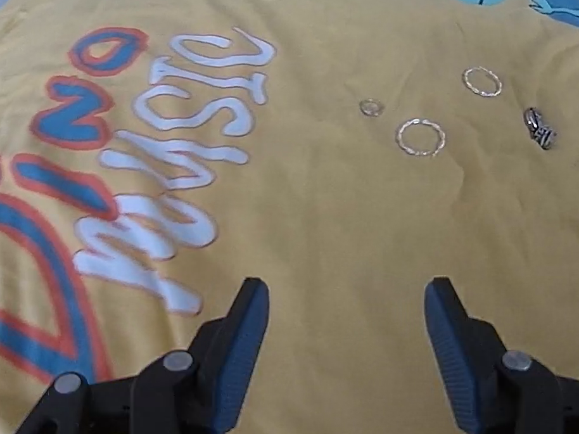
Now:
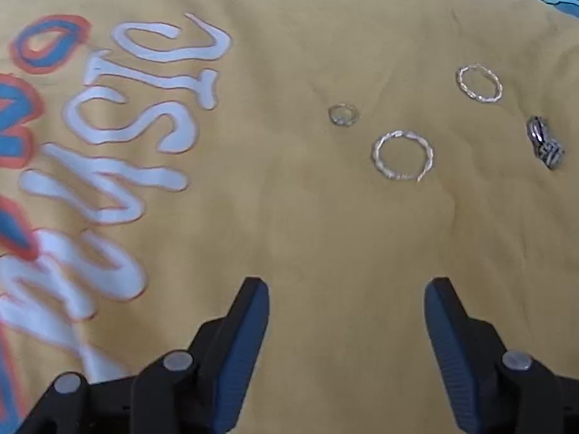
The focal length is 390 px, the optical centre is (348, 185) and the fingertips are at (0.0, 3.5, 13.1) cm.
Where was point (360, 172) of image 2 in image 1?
[387, 150]
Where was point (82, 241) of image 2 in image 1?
[161, 202]
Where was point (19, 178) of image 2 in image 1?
[98, 156]
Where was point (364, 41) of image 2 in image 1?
[385, 50]
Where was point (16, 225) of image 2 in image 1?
[95, 194]
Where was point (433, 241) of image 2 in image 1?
[447, 200]
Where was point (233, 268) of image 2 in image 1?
[289, 221]
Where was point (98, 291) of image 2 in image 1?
[176, 240]
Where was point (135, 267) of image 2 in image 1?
[208, 221]
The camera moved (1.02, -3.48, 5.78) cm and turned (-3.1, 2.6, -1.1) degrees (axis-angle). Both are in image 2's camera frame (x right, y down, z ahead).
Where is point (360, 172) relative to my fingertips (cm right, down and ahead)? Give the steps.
Same point in image 1: (387, 150)
Lens distortion: small
Corrected for the turn = (387, 150) rotated by (3.1, -2.6, 1.1) degrees = (370, 129)
Shift in y = 129 − 172 = -43 px
Pixels from centre = 129 − 185 = -56 px
Depth = (focal length × move down − pixels from centre × move ahead) ÷ shift = (390 × (-3.48) − (-56) × 5.78) ÷ (-43) = (-1357.2 − (-323.68)) ÷ (-43) = -1033.52 ÷ (-43) = 24.0 cm
Right of the camera = (x − centre x) × depth ÷ focal length = (360 − 348) × 24.0 ÷ 390 = 0.7 cm
Down from the camera = (y − centre y) × depth ÷ focal length = (172 − 185) × 24.0 ÷ 390 = -0.8 cm
Offset = (right, down, depth) − fingertips = (0.7, -0.8, 24.0) − (0.0, 3.5, 13.1) = (0.7, -4.3, 10.9) cm
Between the fingers? no
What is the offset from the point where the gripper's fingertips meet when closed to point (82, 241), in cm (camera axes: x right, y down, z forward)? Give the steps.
Same point in image 1: (161, 202)
Lens distortion: too large to triangulate
Depth by eye ≈ 17.8 cm
Right of the camera ≈ -14.7 cm
Down from the camera ≈ 3.1 cm
Offset = (right, down, depth) − fingertips = (-14.7, 3.1, 17.8) − (0.0, 3.5, 13.1) = (-14.7, -0.4, 4.7) cm
Between the fingers? no
